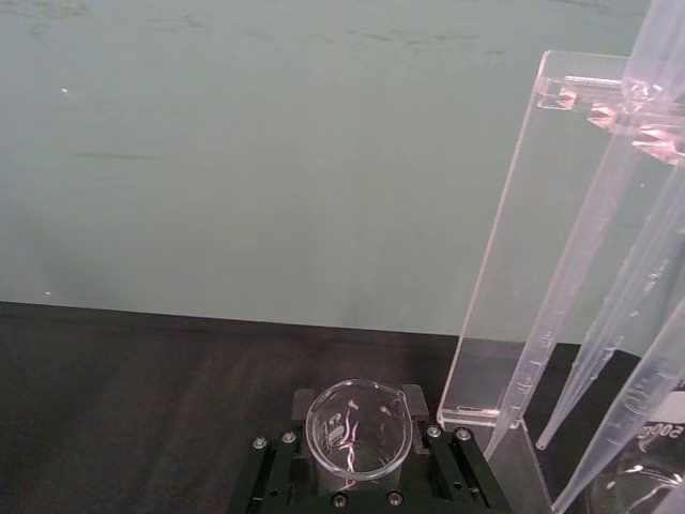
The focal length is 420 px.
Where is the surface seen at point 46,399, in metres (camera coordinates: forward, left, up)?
(0.231, 0.163, -0.079)

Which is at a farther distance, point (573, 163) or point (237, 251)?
point (237, 251)

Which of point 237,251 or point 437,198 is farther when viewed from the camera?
point 237,251

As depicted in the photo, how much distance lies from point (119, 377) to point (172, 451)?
6.4 cm

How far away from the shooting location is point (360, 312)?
30.29 inches

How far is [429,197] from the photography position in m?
0.619

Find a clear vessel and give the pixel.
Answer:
(648, 470)

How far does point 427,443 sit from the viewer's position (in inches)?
5.23

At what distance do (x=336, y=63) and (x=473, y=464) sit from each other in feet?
1.651

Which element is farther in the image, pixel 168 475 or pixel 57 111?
pixel 57 111

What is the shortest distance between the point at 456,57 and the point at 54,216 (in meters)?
0.645

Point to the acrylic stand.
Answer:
(512, 268)

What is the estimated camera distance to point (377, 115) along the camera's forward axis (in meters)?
0.555

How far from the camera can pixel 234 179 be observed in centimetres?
62.2

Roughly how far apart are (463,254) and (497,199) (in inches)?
4.09

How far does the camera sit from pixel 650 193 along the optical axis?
23.01 inches

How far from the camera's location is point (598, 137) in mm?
547

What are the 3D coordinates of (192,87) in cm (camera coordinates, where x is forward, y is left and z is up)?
(55.0, 19.5, 22.4)

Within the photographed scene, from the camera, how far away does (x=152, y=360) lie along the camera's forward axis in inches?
10.27

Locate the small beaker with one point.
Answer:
(356,425)
